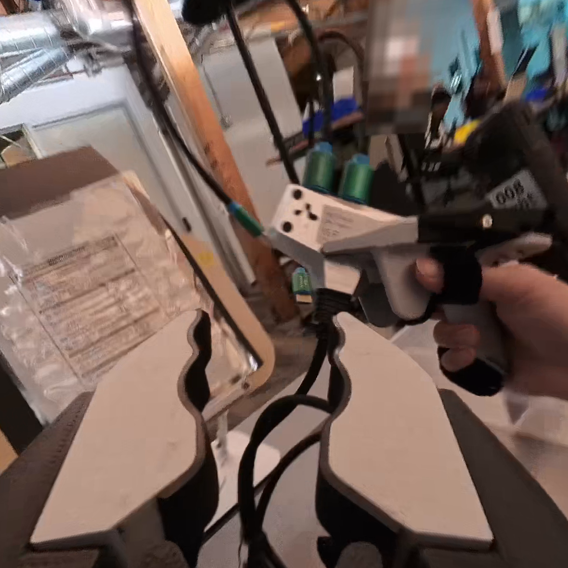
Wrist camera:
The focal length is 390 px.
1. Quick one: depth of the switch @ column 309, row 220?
About 9.8 in
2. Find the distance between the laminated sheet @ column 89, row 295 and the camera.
About 17.8 in
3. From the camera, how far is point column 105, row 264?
About 18.6 in
